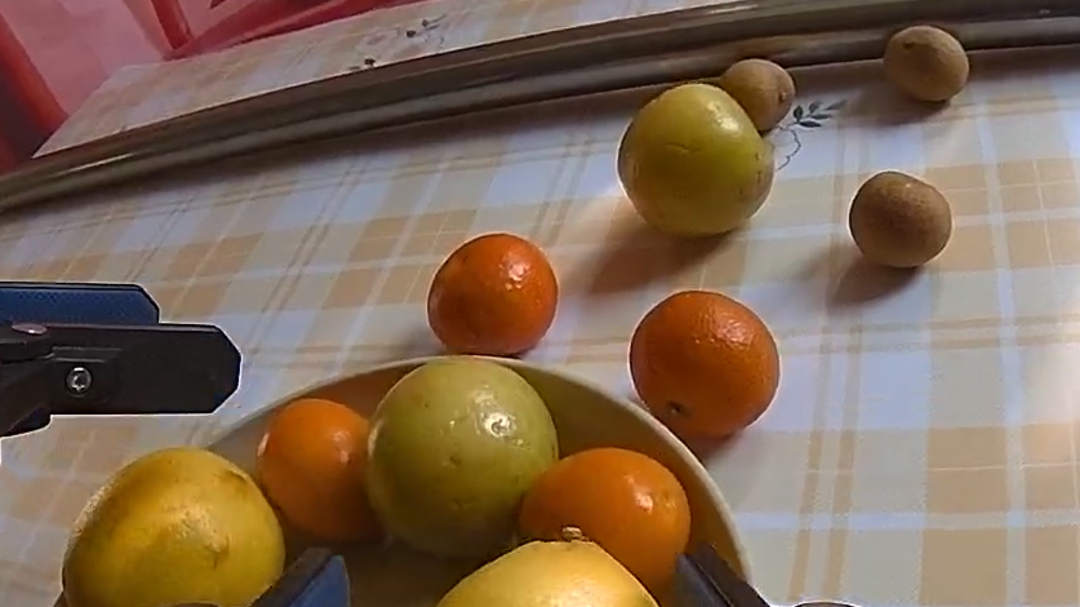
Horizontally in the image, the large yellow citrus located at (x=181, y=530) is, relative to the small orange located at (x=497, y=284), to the left.
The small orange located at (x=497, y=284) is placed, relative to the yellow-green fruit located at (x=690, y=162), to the left in this shot.
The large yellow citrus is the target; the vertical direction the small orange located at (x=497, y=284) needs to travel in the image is down.
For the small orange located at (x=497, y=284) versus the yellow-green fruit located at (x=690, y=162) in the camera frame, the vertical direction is down.
